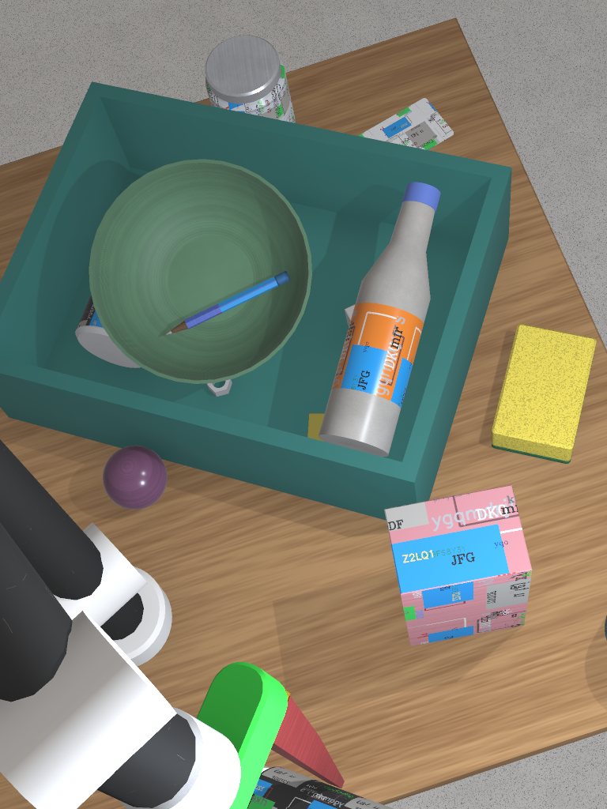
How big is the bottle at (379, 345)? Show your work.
Actual size ≈ 23.3 cm
Edges: (352, 448), (424, 183)
Size in the image = sqrt((424 - 352)^2 + (448 - 183)^2) = 275 px
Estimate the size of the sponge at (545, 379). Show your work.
Actual size ≈ 11.2 cm
Edges: (529, 455), (556, 331)
Size in the image = sqrt((556 - 529)^2 + (455 - 331)^2) = 127 px
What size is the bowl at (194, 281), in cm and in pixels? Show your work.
Actual size ≈ 19.1 cm
Edges: (150, 371), (250, 171)
Size in the image = sqrt((250 - 150)^2 + (371 - 171)^2) = 224 px
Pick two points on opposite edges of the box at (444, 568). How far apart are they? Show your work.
Actual size ≈ 9.5 cm
Edges: (398, 577), (527, 553)
Size in the image = sqrt((527 - 398)^2 + (577 - 553)^2) = 131 px
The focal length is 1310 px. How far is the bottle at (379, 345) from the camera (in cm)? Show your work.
Depth = focal length * actual size / size in the image = 1310 * 23.3 / 275 = 111.0 cm
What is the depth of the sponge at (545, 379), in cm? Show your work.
Depth = focal length * actual size / size in the image = 1310 * 11.2 / 127 = 115.5 cm
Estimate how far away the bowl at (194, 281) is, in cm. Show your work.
Depth = focal length * actual size / size in the image = 1310 * 19.1 / 224 = 111.7 cm
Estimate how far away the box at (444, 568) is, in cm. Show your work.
Depth = focal length * actual size / size in the image = 1310 * 9.5 / 131 = 95.0 cm
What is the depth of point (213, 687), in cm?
70.7
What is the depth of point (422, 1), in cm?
253.8
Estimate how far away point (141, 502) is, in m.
1.136
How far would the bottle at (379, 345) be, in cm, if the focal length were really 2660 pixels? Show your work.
Depth = focal length * actual size / size in the image = 2660 * 23.3 / 275 = 225.4 cm
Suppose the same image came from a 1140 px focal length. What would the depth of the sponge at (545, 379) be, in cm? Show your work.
Depth = focal length * actual size / size in the image = 1140 * 11.2 / 127 = 100.5 cm
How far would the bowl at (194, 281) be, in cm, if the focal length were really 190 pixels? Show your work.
Depth = focal length * actual size / size in the image = 190 * 19.1 / 224 = 16.2 cm
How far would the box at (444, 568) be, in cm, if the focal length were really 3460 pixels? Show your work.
Depth = focal length * actual size / size in the image = 3460 * 9.5 / 131 = 250.9 cm
